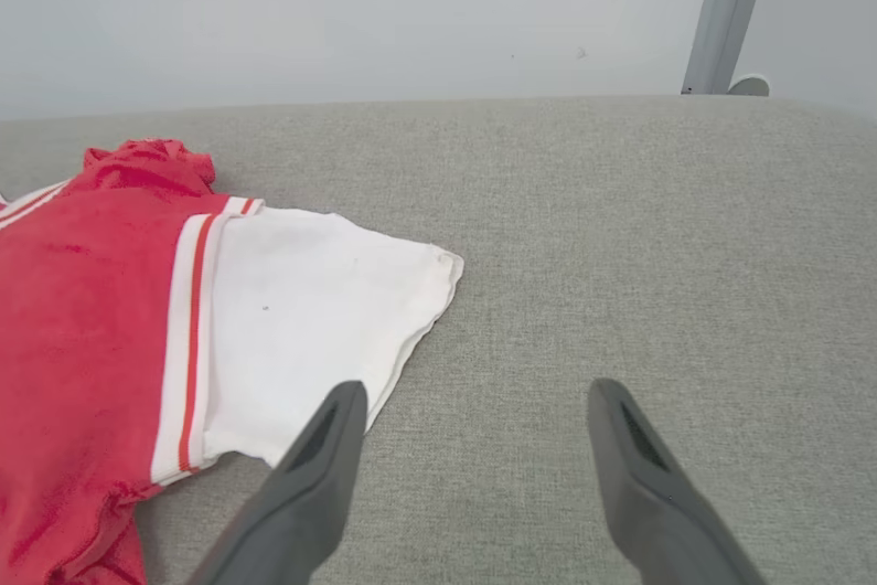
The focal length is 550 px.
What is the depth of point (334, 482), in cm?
8.7
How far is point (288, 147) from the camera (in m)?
0.37
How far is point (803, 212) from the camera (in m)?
0.31
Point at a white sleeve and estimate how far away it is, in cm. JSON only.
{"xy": [330, 293], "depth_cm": 26.0}
